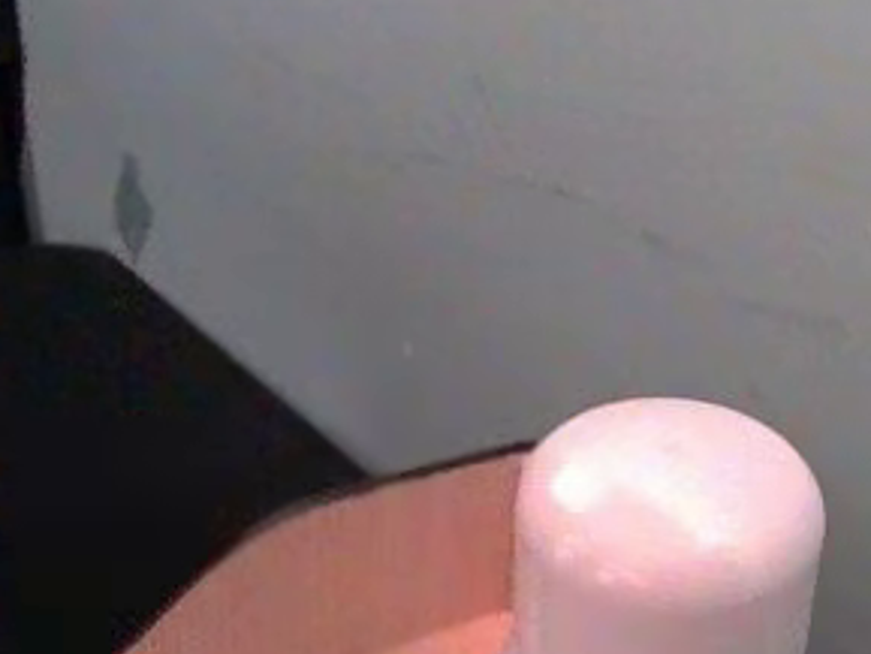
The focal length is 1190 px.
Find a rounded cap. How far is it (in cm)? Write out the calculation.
Location: (664, 516)
Edge pixels: (516, 548), (810, 595)
Span in pixels = sqrt((810 - 516)^2 + (595 - 548)^2) = 298 px
Actual span: about 3.1 cm
Depth = focal length * actual span / span in pixels = 1190 * 3.1 / 298 = 12.4 cm
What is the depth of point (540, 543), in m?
0.124
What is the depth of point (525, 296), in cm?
46.5
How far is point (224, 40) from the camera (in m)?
0.619
